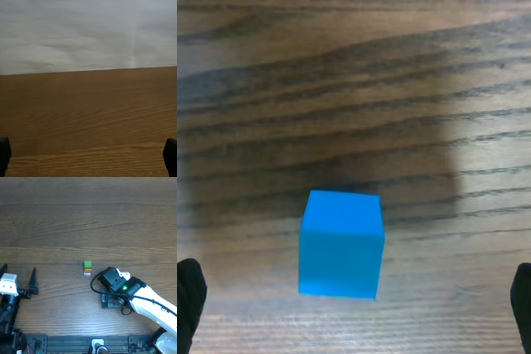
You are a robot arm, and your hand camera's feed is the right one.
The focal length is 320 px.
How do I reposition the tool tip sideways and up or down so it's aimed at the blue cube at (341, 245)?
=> 5 mm left / 11 mm up
